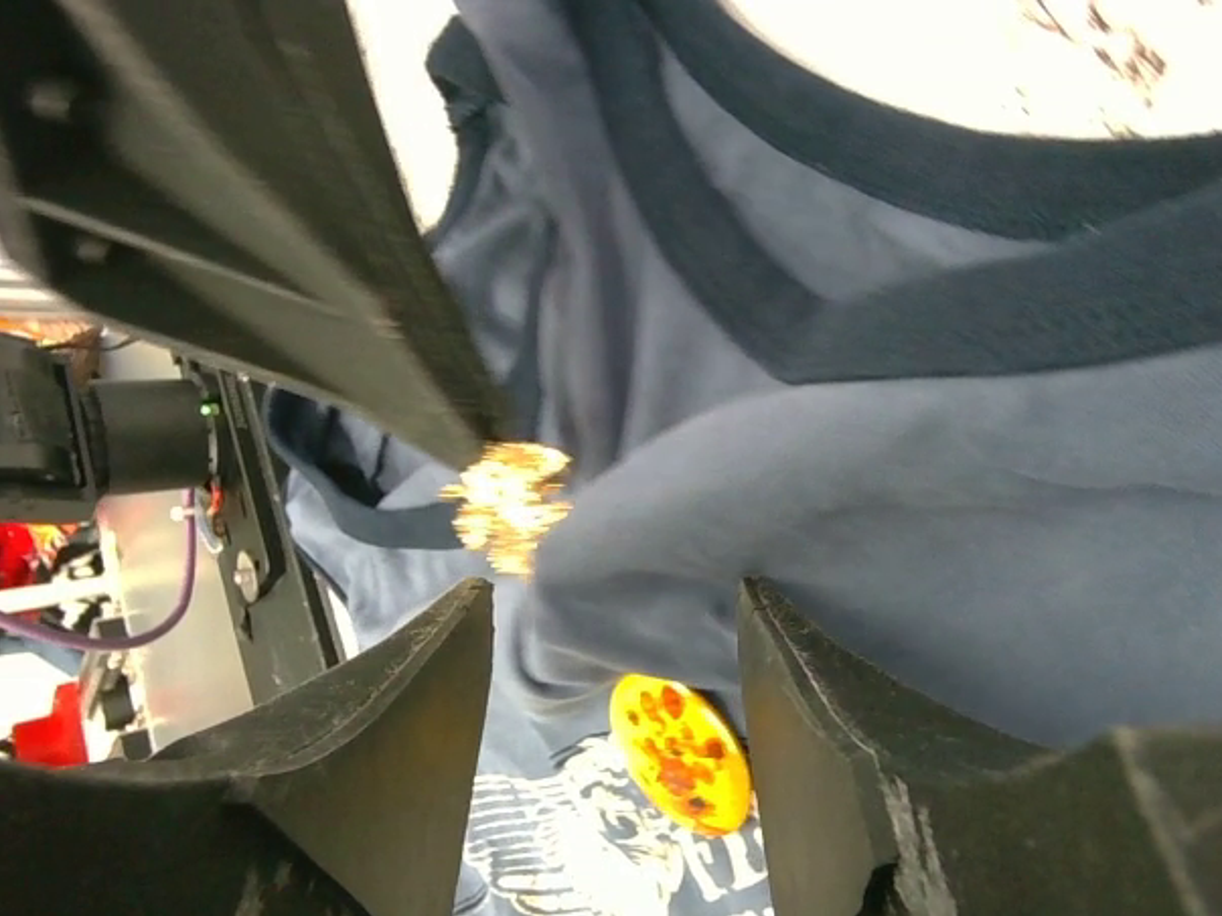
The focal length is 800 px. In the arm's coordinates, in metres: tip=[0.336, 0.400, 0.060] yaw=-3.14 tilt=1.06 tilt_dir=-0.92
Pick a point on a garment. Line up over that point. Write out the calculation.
Garment: at (935, 375)
Spot straight below the gripper: (613, 595)
Gap right in the image ≈ 0.057 m
Gap up in the image ≈ 0.039 m
Image right, in the arm's axes = (cos(yaw), sin(yaw)) = (cos(-3.14), sin(-3.14)) = (-1.000, -0.002)
Image up, in the arm's axes = (-sin(yaw), cos(yaw)) = (0.002, -1.000)
Move = gap right · image right + gap up · image up = 0.057 · (-1.000, -0.002) + 0.039 · (0.002, -1.000) = (-0.057, -0.039) m
Target = tip + move = (0.336, 0.400) + (-0.057, -0.039) = (0.279, 0.361) m
Distance to move = √((-0.057)² + (-0.039)²) = 0.069 m
Lined up already (within 0.02 m)? 0.069 ≥ 0.02, so no
